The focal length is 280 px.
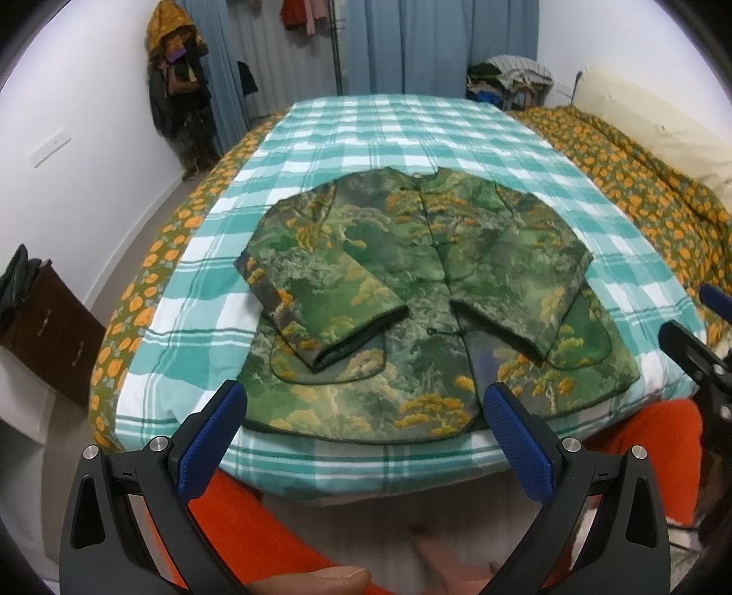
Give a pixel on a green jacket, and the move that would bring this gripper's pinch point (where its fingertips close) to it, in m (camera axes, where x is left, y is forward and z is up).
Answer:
[426,293], offset (-0.086, 0.253, 0.046)

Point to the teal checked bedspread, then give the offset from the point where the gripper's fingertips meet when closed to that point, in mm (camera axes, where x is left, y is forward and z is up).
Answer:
(412,133), offset (-183, 789, 672)

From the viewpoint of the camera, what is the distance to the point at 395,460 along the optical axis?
274 millimetres

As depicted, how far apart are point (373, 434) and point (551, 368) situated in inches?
9.22

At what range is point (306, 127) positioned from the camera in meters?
1.021

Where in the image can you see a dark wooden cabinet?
(51, 321)

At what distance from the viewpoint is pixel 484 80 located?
5.537ft

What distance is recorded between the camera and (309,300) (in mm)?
368

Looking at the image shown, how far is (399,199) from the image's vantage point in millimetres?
563

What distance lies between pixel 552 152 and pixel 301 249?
3.807ft

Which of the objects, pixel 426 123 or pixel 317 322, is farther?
pixel 426 123

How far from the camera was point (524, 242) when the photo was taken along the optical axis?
1.383 feet

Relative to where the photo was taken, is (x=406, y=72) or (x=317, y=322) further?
(x=406, y=72)

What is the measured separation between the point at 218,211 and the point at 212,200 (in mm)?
90

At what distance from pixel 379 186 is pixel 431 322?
1.241 ft

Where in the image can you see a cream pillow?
(650,119)

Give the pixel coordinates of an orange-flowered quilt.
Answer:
(650, 183)

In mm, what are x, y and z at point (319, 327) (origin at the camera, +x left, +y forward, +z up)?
(54, 336, -31)

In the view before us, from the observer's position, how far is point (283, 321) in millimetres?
344

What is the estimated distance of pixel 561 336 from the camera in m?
0.317

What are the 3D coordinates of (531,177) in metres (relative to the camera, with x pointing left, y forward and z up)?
(-0.534, 0.720, 0.397)

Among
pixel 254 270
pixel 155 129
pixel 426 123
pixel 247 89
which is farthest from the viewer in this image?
pixel 247 89
